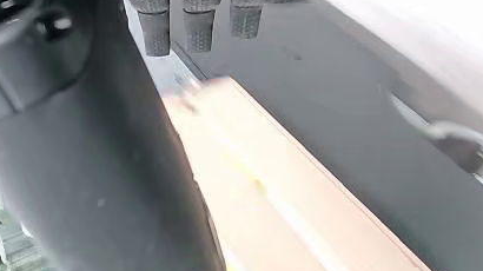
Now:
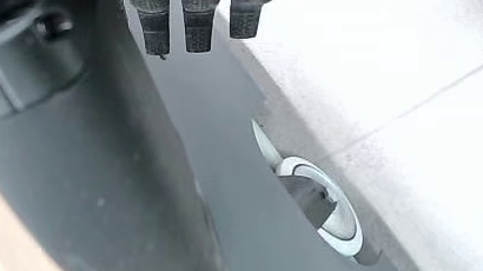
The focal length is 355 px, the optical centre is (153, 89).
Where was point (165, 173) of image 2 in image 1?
on the gripper
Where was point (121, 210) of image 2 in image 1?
on the gripper
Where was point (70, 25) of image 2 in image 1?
on the gripper
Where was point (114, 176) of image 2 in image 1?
on the gripper
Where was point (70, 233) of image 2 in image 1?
on the gripper
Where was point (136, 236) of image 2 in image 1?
on the gripper
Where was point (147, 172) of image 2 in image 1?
on the gripper
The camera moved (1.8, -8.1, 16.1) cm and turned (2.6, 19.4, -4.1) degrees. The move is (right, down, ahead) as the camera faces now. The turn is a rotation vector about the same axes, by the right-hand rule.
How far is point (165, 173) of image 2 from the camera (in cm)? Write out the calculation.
Match in image 1: it moves with the camera, so can't triangulate
Depth by eye ≈ 7.1 cm
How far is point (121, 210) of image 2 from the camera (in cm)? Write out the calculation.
Match in image 1: it moves with the camera, so can't triangulate
Depth by eye ≈ 6.5 cm
